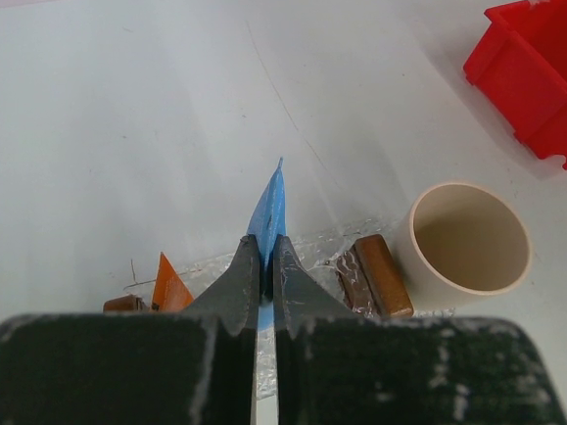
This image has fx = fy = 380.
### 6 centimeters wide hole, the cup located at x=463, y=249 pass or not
No.

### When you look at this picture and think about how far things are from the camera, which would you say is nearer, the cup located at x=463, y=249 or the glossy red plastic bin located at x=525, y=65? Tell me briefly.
The cup, it seems.

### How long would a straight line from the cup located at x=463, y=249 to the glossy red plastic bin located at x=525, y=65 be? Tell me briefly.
Roughly 22.5 centimeters in a straight line.

